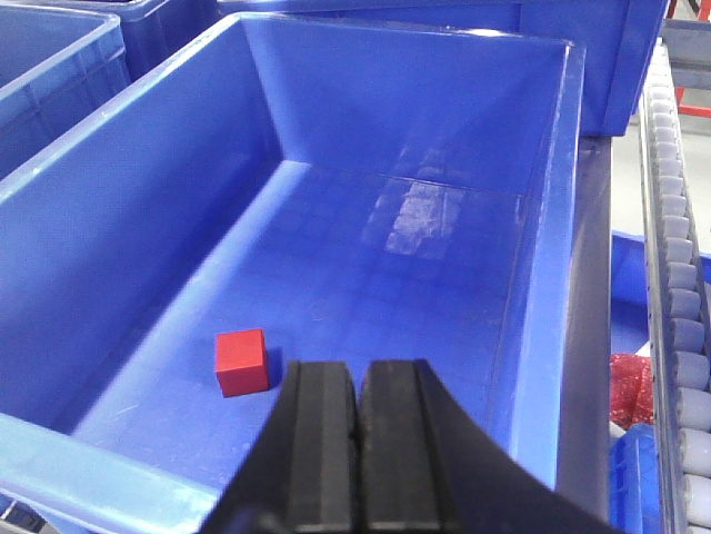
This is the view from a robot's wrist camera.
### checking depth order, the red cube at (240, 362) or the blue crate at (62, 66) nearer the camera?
the red cube

